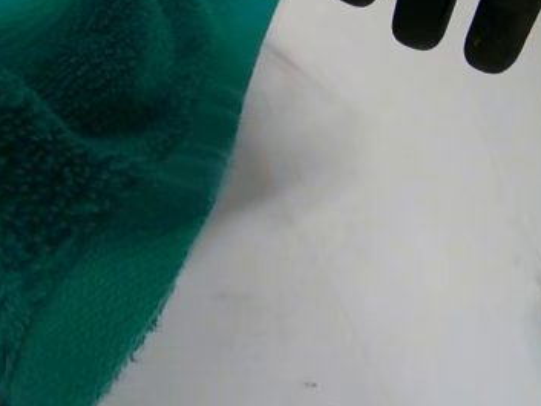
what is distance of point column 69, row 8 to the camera 19.5 centimeters.
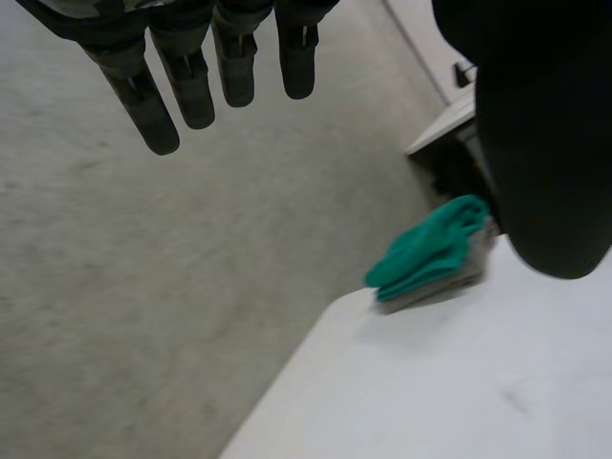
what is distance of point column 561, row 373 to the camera 37.6 centimeters.
